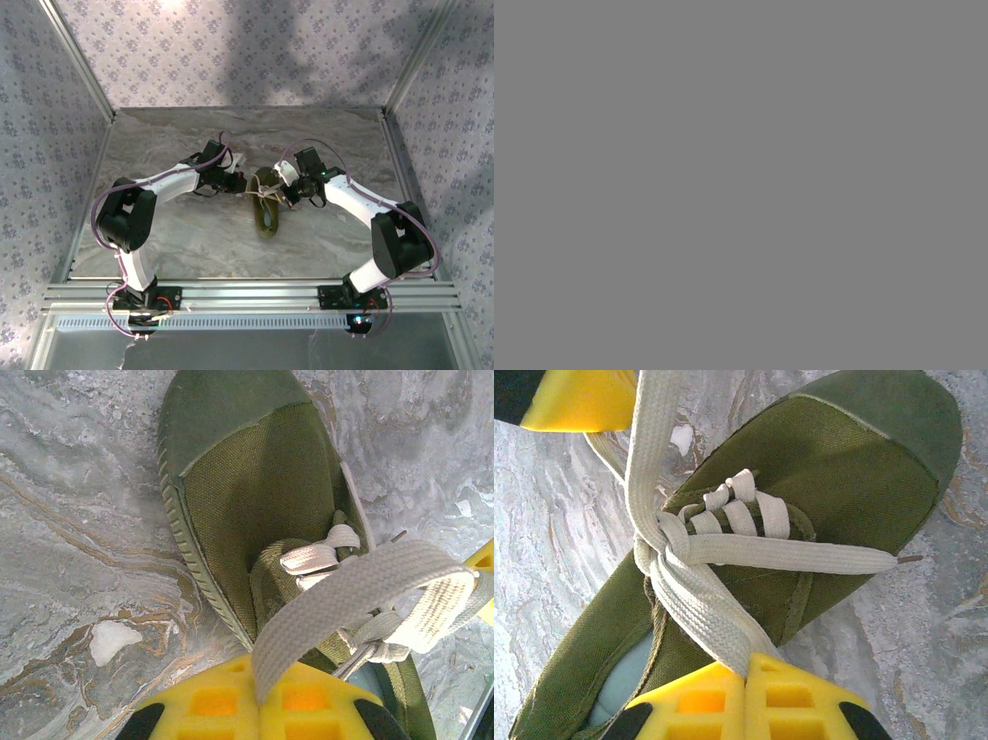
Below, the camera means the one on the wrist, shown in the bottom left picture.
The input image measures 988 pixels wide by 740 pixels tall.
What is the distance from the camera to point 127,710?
0.450 feet

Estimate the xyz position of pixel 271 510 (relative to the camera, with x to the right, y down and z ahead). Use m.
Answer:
(0.010, -0.020, 0.137)

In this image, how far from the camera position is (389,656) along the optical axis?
10.7 centimetres

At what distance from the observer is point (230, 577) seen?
0.429 feet

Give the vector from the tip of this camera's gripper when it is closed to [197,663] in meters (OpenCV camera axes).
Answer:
(-0.029, 0.021, 0.063)

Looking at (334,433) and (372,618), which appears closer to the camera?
(372,618)

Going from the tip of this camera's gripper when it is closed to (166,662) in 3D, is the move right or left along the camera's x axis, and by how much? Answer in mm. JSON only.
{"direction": "left", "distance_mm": 43}

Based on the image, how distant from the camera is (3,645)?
0.114 meters

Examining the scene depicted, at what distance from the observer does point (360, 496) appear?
230 mm

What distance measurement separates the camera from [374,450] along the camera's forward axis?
0.791ft

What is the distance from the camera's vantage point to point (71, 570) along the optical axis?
127mm

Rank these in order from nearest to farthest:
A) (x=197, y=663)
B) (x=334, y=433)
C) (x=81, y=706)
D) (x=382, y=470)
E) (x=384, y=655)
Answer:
(x=384, y=655)
(x=81, y=706)
(x=197, y=663)
(x=334, y=433)
(x=382, y=470)

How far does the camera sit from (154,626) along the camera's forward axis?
145 mm

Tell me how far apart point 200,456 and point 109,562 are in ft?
0.203

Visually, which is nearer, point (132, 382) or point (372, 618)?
point (372, 618)

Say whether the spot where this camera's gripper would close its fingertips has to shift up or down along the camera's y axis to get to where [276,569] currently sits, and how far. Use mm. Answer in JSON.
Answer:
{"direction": "up", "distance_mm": 29}

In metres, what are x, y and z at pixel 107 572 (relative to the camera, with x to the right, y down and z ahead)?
(-0.064, 0.008, 0.134)

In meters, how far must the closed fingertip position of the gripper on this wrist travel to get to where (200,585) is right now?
0.050

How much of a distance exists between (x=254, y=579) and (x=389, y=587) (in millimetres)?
81

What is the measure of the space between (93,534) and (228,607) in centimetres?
6.7

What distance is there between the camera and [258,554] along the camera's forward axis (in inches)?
5.46

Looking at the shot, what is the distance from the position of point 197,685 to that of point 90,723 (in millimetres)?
91

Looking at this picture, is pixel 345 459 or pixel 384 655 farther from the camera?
pixel 345 459

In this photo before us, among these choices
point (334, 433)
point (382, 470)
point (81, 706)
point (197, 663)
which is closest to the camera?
point (81, 706)

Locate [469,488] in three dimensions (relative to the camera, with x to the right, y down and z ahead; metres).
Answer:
(0.244, -0.075, 0.334)

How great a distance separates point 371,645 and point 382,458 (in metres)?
0.189
